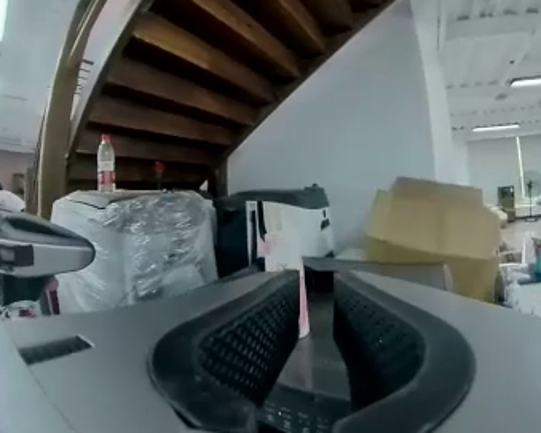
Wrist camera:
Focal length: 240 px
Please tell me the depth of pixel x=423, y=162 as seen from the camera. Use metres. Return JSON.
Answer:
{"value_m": 1.30}
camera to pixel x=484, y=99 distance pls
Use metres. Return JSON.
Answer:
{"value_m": 2.57}
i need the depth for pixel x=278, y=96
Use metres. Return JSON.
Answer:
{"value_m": 1.70}
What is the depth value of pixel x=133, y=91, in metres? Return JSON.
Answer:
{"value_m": 1.13}
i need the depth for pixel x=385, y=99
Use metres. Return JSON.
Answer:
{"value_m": 1.34}
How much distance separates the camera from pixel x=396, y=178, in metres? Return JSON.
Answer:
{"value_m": 1.41}
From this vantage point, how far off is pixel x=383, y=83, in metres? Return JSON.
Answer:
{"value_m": 1.32}
